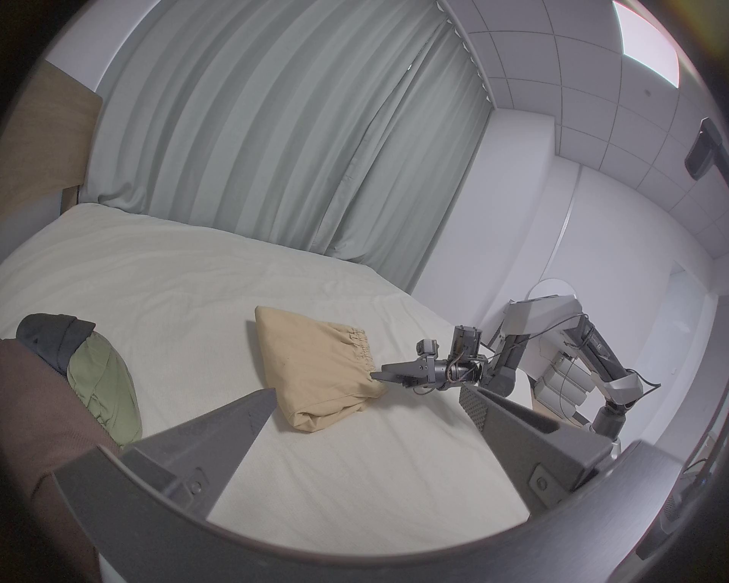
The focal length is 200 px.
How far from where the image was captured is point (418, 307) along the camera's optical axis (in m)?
1.19

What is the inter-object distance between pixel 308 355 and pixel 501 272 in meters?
2.21

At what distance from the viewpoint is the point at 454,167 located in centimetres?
170.6

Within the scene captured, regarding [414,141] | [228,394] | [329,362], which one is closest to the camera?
[228,394]

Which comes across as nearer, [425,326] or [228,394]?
[228,394]

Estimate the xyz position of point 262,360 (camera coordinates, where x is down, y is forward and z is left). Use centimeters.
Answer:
(12.0, 31.6, 17.9)

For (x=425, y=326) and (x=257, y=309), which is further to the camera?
(x=425, y=326)

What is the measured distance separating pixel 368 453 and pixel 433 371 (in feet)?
0.56

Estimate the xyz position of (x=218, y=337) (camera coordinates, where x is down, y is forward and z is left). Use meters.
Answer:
(0.083, 0.304, 0.265)

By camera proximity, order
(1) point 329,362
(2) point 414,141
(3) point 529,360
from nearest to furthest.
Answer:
1. (1) point 329,362
2. (2) point 414,141
3. (3) point 529,360

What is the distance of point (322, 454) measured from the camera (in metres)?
0.21

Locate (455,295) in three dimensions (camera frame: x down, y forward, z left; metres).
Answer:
(0.031, 2.063, -1.011)

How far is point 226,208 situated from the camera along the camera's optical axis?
857 millimetres

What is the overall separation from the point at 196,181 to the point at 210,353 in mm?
928

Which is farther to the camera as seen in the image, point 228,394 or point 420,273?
point 420,273

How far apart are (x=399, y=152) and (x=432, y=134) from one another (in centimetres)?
42.3

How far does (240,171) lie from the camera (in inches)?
31.48

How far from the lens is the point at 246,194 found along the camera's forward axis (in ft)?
2.87

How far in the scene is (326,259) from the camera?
1.30 meters

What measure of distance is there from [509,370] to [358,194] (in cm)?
136.2

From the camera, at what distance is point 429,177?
1.60m

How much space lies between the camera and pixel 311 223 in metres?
1.24

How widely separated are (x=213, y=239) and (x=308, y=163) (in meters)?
0.67
